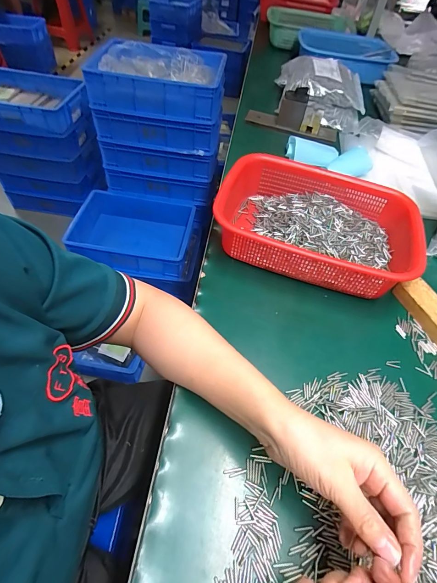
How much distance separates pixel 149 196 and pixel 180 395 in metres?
1.040

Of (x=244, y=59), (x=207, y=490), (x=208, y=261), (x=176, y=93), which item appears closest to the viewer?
(x=207, y=490)

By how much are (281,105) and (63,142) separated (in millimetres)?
970

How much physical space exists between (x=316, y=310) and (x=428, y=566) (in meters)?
0.272

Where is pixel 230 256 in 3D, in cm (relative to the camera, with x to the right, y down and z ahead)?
(1.8, -5.2, 48.1)

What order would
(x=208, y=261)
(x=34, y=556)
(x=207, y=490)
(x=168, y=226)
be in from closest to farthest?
(x=34, y=556) → (x=207, y=490) → (x=208, y=261) → (x=168, y=226)

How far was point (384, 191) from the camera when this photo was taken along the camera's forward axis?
0.518 m

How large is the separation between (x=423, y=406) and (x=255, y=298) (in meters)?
0.235

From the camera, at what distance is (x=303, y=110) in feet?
2.367

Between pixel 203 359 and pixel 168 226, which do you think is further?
pixel 168 226

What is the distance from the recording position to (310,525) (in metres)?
0.288

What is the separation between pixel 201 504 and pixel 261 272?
0.298 meters

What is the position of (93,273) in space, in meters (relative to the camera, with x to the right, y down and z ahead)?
(-0.122, -0.018, 0.316)

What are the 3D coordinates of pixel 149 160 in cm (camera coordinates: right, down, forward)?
(-24.2, -45.6, 113.3)

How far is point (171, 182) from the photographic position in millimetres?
1188

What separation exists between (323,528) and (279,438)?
11.1 cm

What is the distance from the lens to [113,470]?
1.509ft

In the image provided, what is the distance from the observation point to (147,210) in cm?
127.8

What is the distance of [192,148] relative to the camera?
3.564 ft

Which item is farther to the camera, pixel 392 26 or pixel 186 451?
pixel 392 26

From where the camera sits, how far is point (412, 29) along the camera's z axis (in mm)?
1323

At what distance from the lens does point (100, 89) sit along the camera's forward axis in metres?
0.983
